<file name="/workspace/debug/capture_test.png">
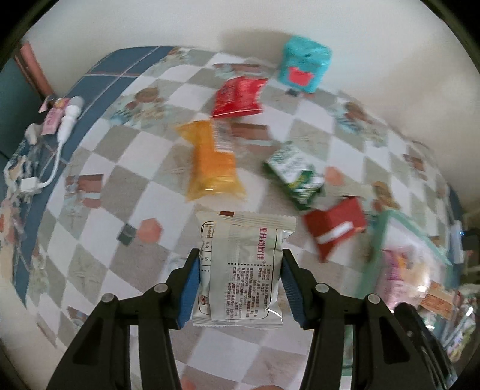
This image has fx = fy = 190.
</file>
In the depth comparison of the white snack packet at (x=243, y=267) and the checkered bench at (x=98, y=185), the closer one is the white snack packet.
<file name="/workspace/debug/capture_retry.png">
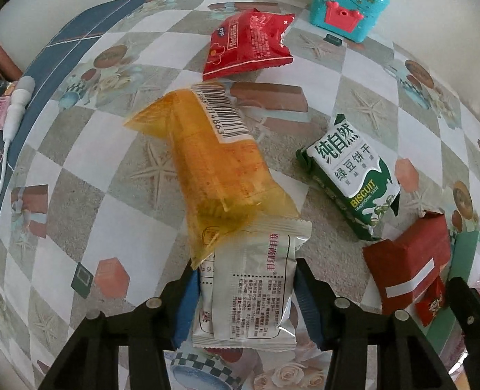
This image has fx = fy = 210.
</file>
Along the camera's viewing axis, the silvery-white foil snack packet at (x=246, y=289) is 10.0 cm out.
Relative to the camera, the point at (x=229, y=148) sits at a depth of 9.4 cm.
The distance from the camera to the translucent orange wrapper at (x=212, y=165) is 9.1 cm.
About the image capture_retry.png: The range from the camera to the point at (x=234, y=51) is 13.1 cm.
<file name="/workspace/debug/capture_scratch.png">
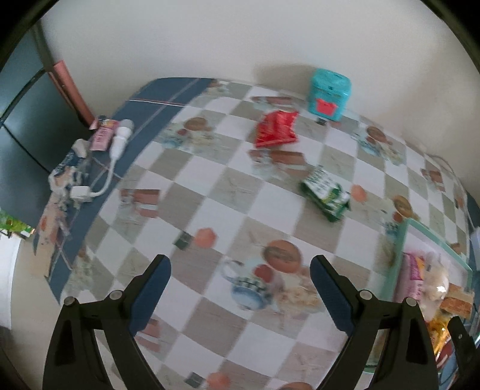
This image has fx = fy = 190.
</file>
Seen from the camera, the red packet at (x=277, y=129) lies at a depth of 26.8 cm.
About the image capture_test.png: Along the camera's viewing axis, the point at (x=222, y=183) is 17.7 cm out.
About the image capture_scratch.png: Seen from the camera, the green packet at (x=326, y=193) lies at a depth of 22.7 cm.
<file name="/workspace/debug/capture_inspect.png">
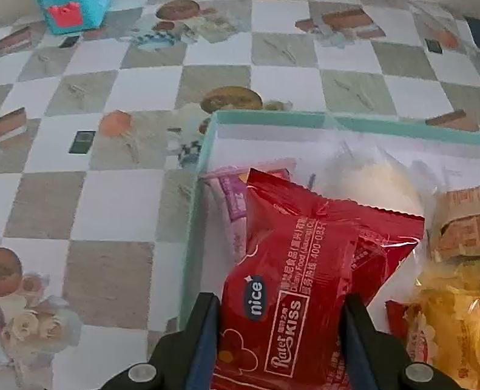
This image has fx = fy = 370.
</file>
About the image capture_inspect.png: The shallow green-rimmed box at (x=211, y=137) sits 27.0 cm from the camera.
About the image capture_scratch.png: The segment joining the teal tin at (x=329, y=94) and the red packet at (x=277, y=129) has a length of 13.5 cm.
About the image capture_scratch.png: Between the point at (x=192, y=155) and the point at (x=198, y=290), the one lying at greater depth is the point at (x=192, y=155).
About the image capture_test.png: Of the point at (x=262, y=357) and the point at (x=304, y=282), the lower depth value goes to the point at (x=304, y=282).
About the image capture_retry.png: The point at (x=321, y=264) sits 12.2 cm from the camera.
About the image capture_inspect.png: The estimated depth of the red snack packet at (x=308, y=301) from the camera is 10.4 cm.
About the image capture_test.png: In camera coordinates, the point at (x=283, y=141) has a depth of 23.4 cm.
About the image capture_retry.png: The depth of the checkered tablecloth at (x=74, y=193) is 13.5 cm.
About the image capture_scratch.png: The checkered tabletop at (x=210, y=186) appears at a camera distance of 27.5 cm.
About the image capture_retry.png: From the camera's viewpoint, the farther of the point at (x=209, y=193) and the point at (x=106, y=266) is the point at (x=106, y=266).
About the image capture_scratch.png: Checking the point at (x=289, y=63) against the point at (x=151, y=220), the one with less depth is the point at (x=151, y=220).
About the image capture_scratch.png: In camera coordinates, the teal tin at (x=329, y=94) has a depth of 26.4 cm.
